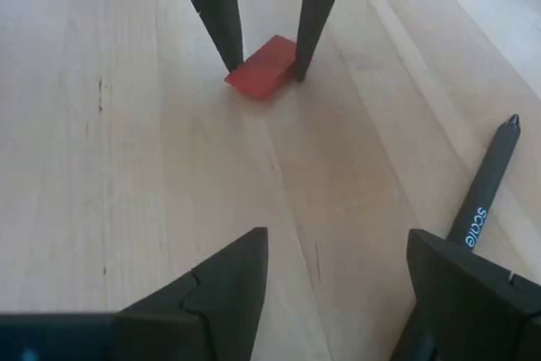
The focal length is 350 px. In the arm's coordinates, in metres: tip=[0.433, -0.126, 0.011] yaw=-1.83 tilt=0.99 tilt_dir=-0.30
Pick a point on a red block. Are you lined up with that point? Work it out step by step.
Red block: at (264, 74)
Spot straight below the gripper: (331, 278)
Error right in the image: about -0.030 m
Error up in the image: about 0.099 m
Image right, in the arm's axes = (cos(yaw), sin(yaw)) = (cos(-1.83), sin(-1.83)) = (-0.256, -0.967)
Image up, in the arm's axes = (-sin(yaw), cos(yaw)) = (0.967, -0.256)
Move = error right * image right + error up * image up = -0.030 * (-0.256, -0.967) + 0.099 * (0.967, -0.256) = (0.103, 0.004) m
Target = tip + move = (0.433, -0.126) + (0.103, 0.004) = (0.536, -0.122) m
Length of the move = sqrt(0.103^2 + 0.004^2) = 0.103 m
Lined up (within 0.02 m)? 0.103 >= 0.02, so no
